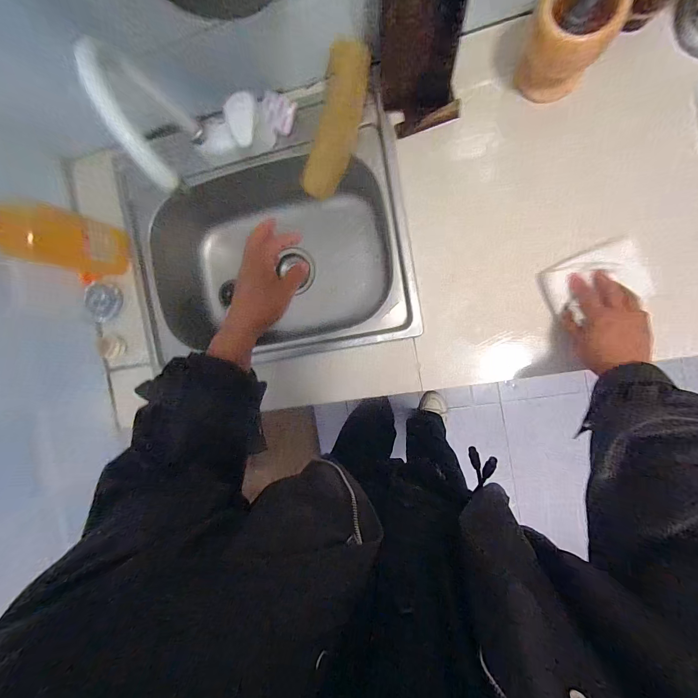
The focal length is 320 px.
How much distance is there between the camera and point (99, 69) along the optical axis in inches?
11.89

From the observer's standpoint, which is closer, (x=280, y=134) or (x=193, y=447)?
(x=193, y=447)

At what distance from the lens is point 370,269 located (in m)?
0.711

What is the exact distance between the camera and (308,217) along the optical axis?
0.711 meters

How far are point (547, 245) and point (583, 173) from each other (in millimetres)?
161

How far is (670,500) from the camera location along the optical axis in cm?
28.2

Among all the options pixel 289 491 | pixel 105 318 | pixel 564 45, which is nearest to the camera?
pixel 289 491

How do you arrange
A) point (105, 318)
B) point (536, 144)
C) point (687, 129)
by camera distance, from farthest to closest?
point (105, 318) → point (536, 144) → point (687, 129)

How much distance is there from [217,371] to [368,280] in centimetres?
44.3

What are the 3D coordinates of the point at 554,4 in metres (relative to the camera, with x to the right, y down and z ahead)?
(0.250, -0.419, 0.388)

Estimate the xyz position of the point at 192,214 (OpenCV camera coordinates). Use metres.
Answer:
(-0.340, -0.291, 0.693)

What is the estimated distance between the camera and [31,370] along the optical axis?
1.912ft

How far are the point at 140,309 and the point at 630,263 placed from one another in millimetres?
842

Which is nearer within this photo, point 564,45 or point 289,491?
point 289,491

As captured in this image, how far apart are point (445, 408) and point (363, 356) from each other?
2.734 ft

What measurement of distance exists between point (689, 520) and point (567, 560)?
0.337ft

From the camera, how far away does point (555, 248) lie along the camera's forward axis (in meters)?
0.504

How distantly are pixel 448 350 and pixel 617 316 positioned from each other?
0.748ft

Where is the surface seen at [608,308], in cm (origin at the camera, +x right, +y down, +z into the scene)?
(36.0, -5.6, 44.2)

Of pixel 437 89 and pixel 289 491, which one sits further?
pixel 437 89

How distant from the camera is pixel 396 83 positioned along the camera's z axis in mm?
478

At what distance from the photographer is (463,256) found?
0.527 metres

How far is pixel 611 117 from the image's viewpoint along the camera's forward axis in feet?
1.622
